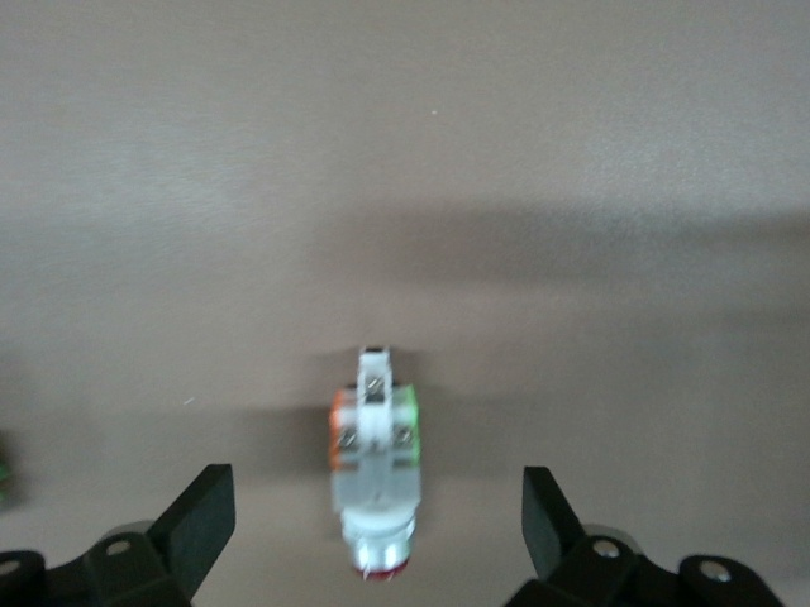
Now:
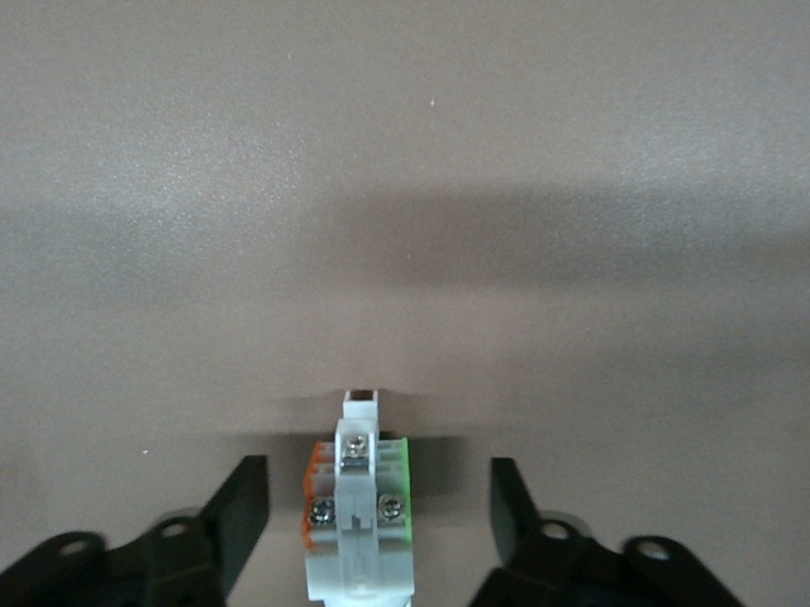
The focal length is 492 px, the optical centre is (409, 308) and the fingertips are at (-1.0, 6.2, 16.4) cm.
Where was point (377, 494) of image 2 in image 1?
[391, 425]
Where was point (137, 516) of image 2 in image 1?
[183, 455]
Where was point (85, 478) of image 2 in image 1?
[137, 424]
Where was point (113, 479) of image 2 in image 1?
[161, 425]
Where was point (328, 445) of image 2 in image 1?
[346, 392]
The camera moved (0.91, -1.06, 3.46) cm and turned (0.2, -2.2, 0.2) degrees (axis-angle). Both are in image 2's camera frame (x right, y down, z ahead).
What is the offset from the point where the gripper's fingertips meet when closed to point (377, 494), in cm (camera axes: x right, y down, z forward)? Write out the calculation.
Same point in image 1: (391, 425)
Lens distortion: small
Without the rotation = (391, 425) rotated by (-0.2, 2.2, -0.2) degrees = (410, 427)
Shift in y = 427 - 494 = -67 px
Pixels from centre = 427 - 308 = 119 px
Depth = (focal length · move down - pixels from centre · move ahead) / shift = (492 · (-1.06) - 119 · 3.46) / (-67) = (-521.52 - 411.74) / (-67) = -933.26 / (-67) = 13.9 cm
Right of the camera = (x - centre x) · depth / focal length = (377 - 409) · 13.9 / 492 = -0.9 cm
Down from the camera = (y - centre y) · depth / focal length = (494 - 308) · 13.9 / 492 = 5.3 cm
From the fingertips = (right, down, depth) - fingertips = (-0.9, 5.3, 13.9) - (-1.0, 6.2, 16.4) = (0.1, -0.9, -2.5) cm
Between the fingers? maybe
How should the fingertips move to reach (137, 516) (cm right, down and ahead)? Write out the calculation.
Same point in image 1: (183, 455)
Lens distortion: small
Without the rotation = (183, 455) rotated by (-0.2, 2.2, -0.2) degrees = (206, 455)
Shift in x = 206 - 137 = 69 px
Pixels from centre = 206 - 409 = -203 px
Depth = (focal length · move right - pixels from centre · move ahead) / shift = (492 · 0.91 - (-203) · 3.46) / 69 = (447.72 - (-702.38)) / 69 = 1150.1 / 69 = 16.7 cm
Right of the camera = (x - centre x) · depth / focal length = (137 - 409) · 16.7 / 492 = -9.2 cm
Down from the camera = (y - centre y) · depth / focal length = (516 - 308) · 16.7 / 492 = 7.1 cm
From the fingertips = (right, down, depth) - fingertips = (-9.2, 7.1, 16.7) - (-1.0, 6.2, 16.4) = (-8.2, 0.9, 0.3) cm
Between the fingers? no
